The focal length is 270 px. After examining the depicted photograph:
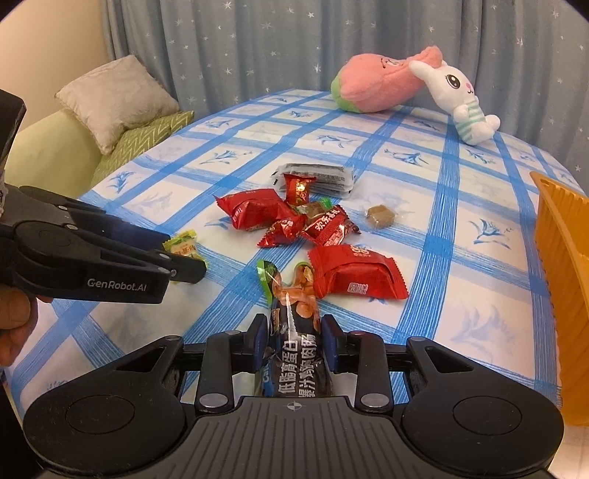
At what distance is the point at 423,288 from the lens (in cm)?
18.7

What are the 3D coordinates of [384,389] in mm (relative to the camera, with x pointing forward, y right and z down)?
(61, 23, 34)

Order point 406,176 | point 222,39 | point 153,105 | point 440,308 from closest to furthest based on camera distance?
point 440,308 < point 406,176 < point 222,39 < point 153,105

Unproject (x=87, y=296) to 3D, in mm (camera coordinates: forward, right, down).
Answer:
(95, -90, 18)

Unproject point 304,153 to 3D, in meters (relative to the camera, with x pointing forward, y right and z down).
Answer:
(0.351, 0.015, -0.136)

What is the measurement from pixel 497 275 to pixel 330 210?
0.159 m

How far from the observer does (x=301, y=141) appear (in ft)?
1.254

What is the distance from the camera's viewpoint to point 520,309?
0.163 m

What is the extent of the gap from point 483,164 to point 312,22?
61.3cm

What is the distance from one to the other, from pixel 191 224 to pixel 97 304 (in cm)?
11.7

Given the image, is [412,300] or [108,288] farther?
[412,300]

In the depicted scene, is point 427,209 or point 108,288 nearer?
point 108,288

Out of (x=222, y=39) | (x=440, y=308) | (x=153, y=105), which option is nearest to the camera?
(x=440, y=308)

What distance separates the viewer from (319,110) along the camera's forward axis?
510 millimetres

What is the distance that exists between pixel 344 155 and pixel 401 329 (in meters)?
0.250

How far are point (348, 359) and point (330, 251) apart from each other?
104mm

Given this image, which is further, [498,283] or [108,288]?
[498,283]

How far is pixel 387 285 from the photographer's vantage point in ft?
0.580

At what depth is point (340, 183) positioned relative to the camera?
0.268 m

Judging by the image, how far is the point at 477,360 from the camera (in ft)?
0.465

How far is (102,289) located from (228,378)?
0.257ft

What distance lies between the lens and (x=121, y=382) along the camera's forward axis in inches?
2.22

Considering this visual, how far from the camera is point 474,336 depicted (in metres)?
0.154
